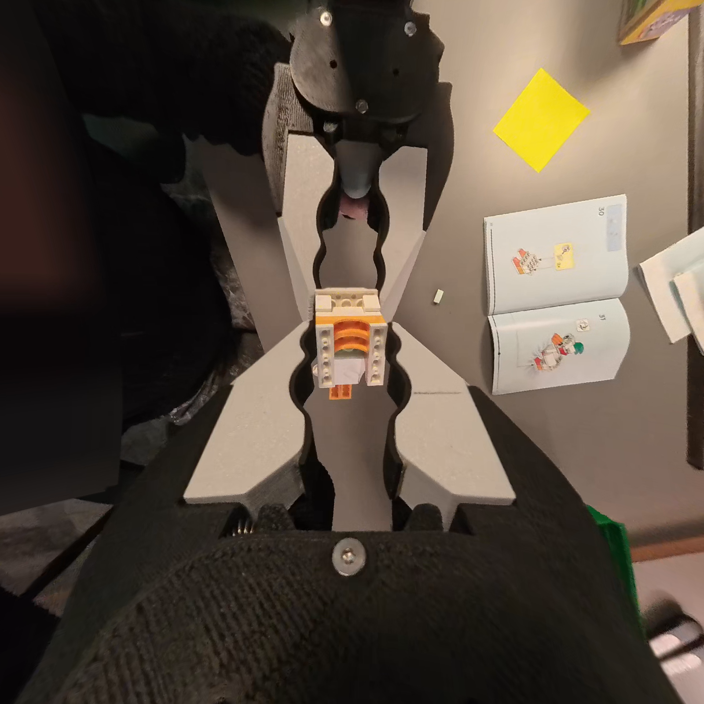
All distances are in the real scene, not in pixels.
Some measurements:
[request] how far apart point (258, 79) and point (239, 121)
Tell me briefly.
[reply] Best guess: 0.048 meters.
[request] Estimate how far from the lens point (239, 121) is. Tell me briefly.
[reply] It's 0.301 meters away.
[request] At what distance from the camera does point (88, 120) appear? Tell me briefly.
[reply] It's roughly 0.383 meters from the lens.
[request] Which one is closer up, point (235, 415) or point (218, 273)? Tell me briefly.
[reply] point (235, 415)
